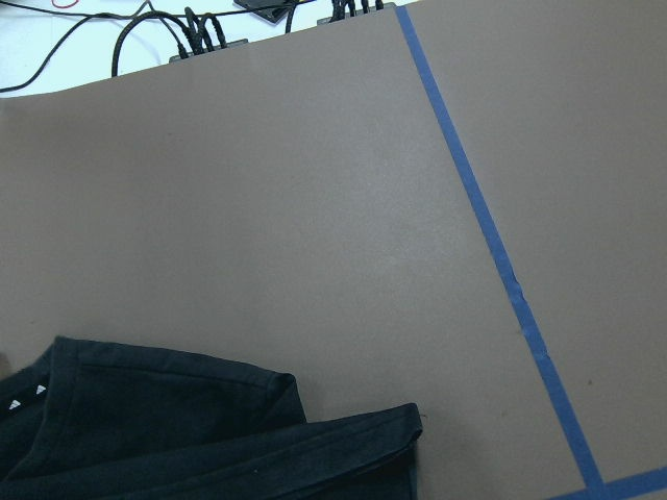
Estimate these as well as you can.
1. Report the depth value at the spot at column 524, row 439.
278 mm.
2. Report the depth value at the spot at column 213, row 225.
357 mm.
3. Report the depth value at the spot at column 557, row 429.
279 mm.
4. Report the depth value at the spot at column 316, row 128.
386 mm.
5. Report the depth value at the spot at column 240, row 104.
404 mm.
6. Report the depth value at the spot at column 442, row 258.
330 mm.
